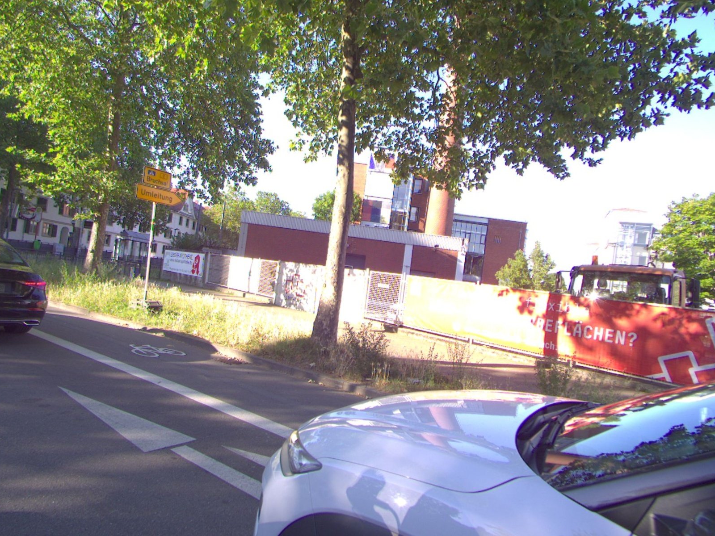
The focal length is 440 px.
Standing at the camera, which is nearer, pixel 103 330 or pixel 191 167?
pixel 103 330

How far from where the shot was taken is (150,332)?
8970mm

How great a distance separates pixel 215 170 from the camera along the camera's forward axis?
1941 centimetres

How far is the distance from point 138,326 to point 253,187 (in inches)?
408

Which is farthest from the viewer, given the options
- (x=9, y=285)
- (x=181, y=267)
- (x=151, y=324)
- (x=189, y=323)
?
(x=181, y=267)

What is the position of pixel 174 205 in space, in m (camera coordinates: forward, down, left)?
(11.11, -1.53, 4.63)

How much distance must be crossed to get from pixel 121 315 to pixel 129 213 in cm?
5051

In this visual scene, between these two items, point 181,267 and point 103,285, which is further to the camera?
point 181,267

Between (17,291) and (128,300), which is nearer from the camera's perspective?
(17,291)

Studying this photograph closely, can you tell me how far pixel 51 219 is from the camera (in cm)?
5539

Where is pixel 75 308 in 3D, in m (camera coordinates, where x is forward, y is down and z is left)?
(10.39, 0.93, 6.78)

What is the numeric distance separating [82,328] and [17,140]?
31.2 meters

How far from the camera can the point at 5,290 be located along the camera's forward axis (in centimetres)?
578

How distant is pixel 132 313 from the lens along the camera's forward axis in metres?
9.95

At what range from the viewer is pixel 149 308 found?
34.1ft

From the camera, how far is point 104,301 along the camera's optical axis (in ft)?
35.7

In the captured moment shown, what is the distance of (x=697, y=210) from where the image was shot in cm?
2505

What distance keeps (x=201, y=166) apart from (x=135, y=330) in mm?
13200

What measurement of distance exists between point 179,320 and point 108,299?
10.4 feet

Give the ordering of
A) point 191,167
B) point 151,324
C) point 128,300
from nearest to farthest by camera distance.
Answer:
point 151,324, point 128,300, point 191,167

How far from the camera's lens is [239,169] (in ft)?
65.7

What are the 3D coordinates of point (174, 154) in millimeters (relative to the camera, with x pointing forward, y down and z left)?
(19230, -4767, 8035)

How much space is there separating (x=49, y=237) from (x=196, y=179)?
1850 inches
